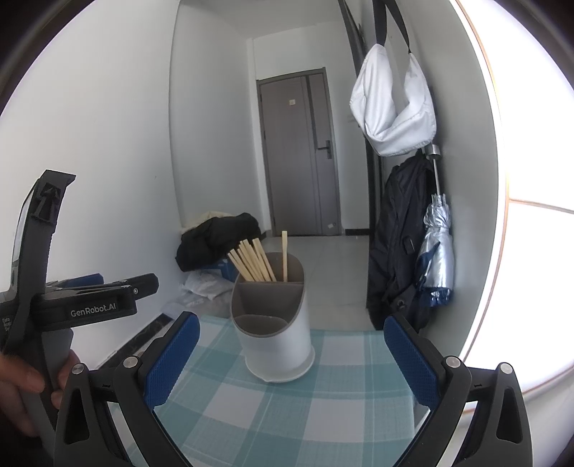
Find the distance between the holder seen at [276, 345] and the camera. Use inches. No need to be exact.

About 10 inches.

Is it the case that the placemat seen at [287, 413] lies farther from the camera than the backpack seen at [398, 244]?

no

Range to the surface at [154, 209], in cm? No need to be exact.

Roughly 106 centimeters from the viewpoint.

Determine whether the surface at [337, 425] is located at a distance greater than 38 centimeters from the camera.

no

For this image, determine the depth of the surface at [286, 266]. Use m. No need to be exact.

It's 0.34 meters away.

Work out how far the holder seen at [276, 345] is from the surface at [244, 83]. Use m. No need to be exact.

Just about 2.71 meters.

